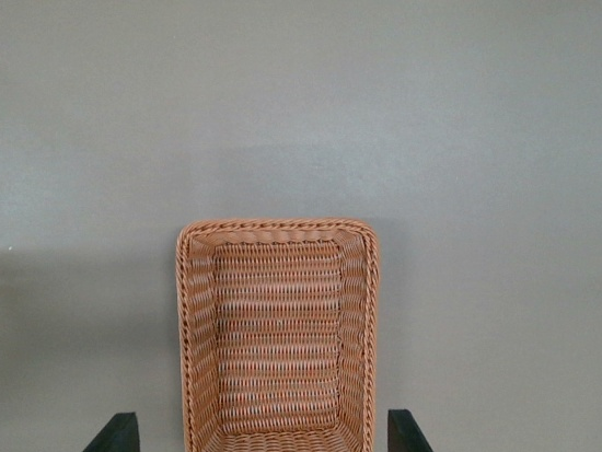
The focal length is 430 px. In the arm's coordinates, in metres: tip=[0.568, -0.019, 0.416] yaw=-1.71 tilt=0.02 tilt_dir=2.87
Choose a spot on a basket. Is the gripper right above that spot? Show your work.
Basket: pixel (278, 294)
Spot straight below the gripper: (281, 270)
Offset right in the image ≈ -0.003 m
Offset up in the image ≈ -0.034 m
Image right, in the arm's axes = (cos(yaw), sin(yaw)) = (cos(-1.71), sin(-1.71)) = (-0.139, -0.990)
Image up, in the arm's axes = (-sin(yaw), cos(yaw)) = (0.990, -0.139)
Move = offset right · image right + offset up · image up = -0.003 · (-0.139, -0.990) + (-0.034) · (0.990, -0.139) = (-0.033, 0.008) m
Target = tip + move = (0.568, -0.019) + (-0.033, 0.008) = (0.535, -0.011) m
Distance to move = √((-0.033)² + 0.008²) = 0.034 m
Lined up (within 0.02 m)? 0.034 ≥ 0.02, so no
